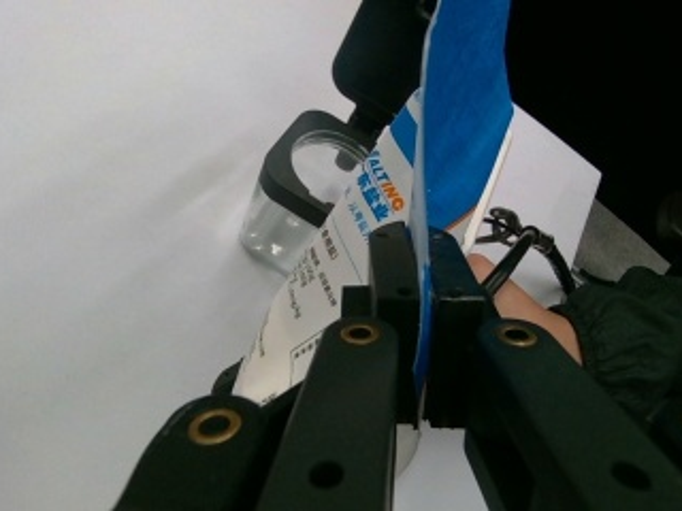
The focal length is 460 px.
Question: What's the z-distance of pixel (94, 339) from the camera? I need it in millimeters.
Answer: The camera is 255 millimeters from pixel (94, 339).

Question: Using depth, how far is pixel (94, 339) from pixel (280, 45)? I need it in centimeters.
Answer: 31.6 centimeters

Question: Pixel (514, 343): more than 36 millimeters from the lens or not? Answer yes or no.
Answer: Yes

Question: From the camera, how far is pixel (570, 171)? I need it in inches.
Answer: 20.3 inches, roughly.

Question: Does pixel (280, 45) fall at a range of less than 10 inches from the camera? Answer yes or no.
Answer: No

